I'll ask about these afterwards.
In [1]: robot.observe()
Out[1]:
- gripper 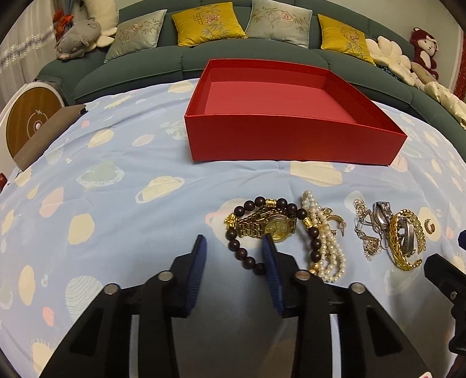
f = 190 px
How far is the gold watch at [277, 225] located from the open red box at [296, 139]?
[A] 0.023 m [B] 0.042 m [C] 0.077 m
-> C
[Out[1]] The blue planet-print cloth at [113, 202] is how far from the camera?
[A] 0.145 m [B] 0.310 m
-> A
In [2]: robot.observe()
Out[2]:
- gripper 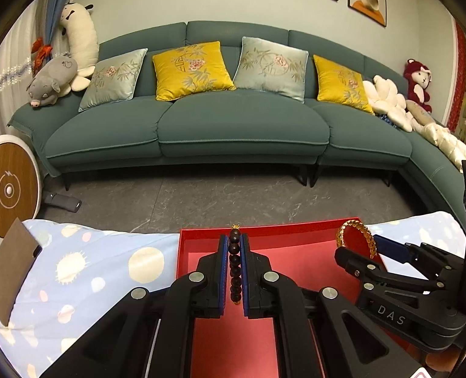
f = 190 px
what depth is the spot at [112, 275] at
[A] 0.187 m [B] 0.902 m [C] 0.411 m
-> A
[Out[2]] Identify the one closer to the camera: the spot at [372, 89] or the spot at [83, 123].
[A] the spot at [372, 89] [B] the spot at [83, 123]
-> B
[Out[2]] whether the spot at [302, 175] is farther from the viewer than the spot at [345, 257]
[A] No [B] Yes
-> B
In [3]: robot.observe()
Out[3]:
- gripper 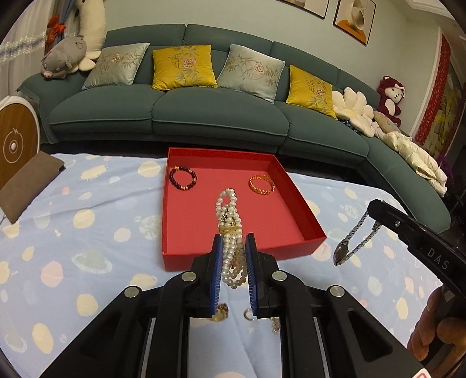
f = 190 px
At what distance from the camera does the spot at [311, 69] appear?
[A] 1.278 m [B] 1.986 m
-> A
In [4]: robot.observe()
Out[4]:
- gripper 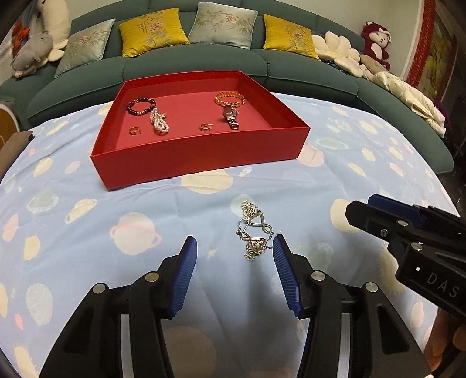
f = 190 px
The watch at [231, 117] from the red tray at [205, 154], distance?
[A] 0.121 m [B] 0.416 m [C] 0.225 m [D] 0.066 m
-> A
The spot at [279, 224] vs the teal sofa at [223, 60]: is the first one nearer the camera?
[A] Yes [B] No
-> A
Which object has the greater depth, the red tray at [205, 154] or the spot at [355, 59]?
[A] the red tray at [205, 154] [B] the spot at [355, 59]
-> B
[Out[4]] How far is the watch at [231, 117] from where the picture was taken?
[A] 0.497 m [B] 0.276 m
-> B
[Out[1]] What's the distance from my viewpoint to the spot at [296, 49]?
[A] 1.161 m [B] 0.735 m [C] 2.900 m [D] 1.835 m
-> B
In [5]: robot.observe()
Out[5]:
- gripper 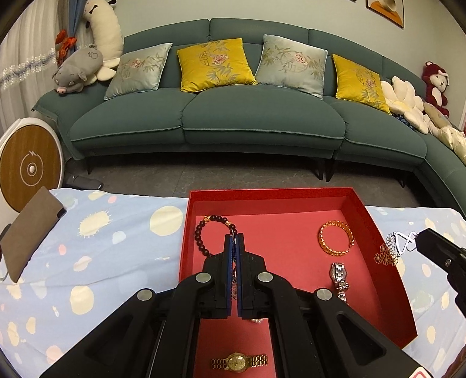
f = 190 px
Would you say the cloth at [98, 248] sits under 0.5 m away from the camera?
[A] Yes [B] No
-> A
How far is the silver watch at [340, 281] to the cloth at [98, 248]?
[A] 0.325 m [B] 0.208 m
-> A
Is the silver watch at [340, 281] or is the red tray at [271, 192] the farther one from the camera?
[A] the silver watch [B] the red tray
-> B
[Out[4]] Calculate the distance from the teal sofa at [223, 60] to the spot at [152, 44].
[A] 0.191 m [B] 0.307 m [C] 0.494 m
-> C
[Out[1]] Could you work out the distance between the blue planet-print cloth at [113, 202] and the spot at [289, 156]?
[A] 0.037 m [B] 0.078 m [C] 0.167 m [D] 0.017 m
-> C
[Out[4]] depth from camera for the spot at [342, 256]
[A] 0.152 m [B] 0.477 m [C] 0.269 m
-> A
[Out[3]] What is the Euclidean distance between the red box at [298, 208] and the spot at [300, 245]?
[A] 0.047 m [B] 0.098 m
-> B
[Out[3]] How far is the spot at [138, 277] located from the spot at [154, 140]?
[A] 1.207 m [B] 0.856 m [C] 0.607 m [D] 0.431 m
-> B
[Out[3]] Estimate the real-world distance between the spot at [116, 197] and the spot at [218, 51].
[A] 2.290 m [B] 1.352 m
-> B
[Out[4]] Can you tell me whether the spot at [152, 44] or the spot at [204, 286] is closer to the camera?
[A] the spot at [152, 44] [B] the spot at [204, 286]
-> B
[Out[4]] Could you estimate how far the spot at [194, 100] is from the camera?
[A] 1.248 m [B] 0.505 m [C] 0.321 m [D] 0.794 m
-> C
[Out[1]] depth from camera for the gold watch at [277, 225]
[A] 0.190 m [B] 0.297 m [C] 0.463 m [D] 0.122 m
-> D
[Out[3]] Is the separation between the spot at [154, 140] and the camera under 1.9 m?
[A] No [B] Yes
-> B
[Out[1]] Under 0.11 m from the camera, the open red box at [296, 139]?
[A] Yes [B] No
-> B
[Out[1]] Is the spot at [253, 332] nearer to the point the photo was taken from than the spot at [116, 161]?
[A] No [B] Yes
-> B
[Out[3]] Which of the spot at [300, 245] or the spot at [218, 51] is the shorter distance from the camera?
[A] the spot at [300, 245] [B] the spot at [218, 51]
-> A
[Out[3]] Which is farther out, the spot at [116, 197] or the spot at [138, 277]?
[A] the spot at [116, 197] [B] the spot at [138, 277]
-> A
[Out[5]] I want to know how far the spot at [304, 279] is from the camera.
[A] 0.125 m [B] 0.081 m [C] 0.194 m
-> C
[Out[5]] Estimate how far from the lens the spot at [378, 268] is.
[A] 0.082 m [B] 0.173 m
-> B
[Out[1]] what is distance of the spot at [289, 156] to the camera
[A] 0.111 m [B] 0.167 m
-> B
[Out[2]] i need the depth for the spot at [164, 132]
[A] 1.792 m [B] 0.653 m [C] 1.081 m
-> B
